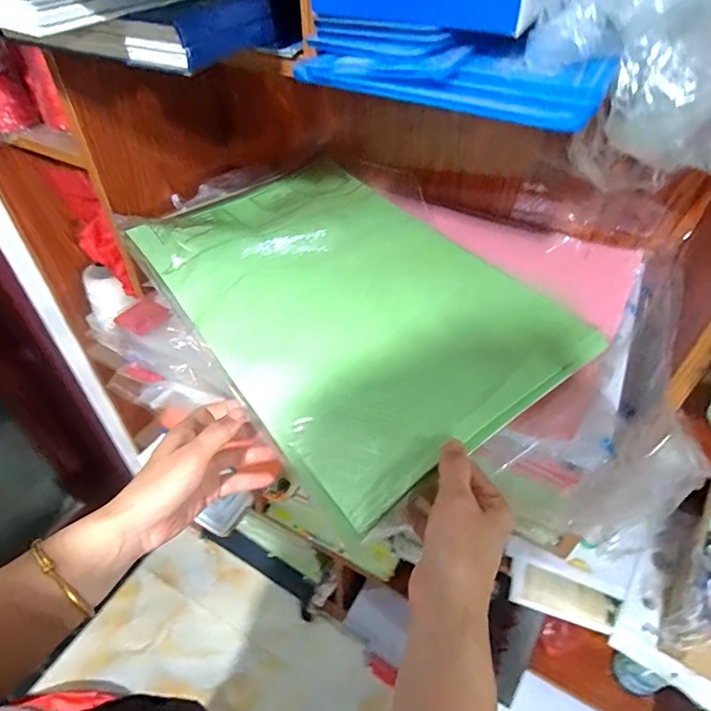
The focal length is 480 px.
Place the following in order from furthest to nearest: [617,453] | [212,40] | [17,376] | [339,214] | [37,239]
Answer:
[17,376]
[37,239]
[339,214]
[617,453]
[212,40]

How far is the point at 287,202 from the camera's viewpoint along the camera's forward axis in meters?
0.59

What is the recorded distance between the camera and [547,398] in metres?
0.42

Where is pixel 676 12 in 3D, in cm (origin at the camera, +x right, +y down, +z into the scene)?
(18.4, -19.6, 27.4)

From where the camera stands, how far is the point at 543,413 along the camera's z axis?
408 mm

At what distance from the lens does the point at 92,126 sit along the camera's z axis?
1.922 feet

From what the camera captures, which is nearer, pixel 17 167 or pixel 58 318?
pixel 17 167

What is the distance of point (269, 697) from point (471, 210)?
124.8cm

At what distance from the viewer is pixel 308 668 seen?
48.76 inches

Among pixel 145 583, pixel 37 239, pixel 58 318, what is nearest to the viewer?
pixel 37 239

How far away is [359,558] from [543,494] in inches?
26.10

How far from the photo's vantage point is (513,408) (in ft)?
1.30

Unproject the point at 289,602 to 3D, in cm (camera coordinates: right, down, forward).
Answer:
(-18.6, 69.4, 134.2)

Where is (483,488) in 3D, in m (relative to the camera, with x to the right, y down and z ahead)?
(0.092, 0.095, 0.342)

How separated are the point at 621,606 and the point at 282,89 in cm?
86.5

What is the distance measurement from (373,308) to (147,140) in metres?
0.47

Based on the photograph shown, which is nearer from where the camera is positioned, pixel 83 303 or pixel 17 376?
pixel 83 303

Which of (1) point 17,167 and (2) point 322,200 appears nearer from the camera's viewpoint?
(2) point 322,200

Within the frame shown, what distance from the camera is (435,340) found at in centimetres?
44.7

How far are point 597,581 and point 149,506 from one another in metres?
0.62

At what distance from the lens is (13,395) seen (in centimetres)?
181.5

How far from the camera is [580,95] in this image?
10.75 inches

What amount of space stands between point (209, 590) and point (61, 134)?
120.6cm
